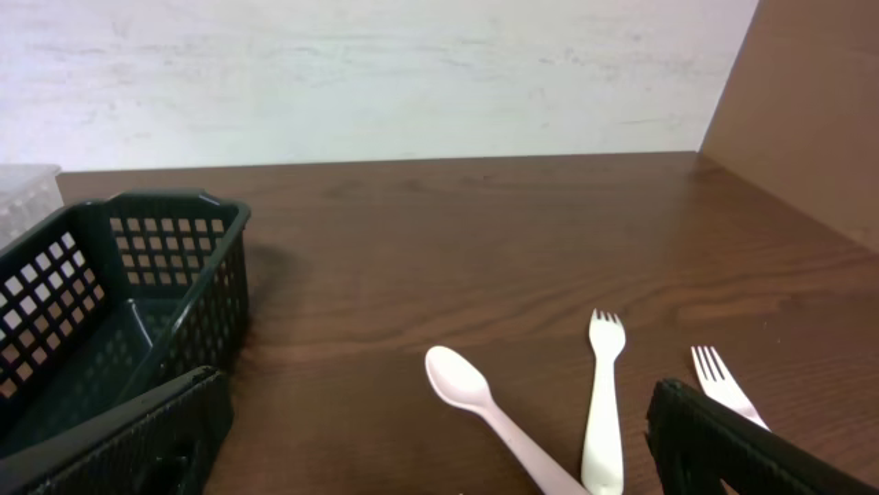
Measured at the fingertips, my distance to the white spoon at (456, 378) is 202 mm.
Relative to the end effector, the green basket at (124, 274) falls on the left.
Measured sideways from the fingers, the position of the fork at (718, 384) is 191 mm to the right.
Along where the gripper points, the separation between its tips and the fork at (718, 384) is 163 mm.
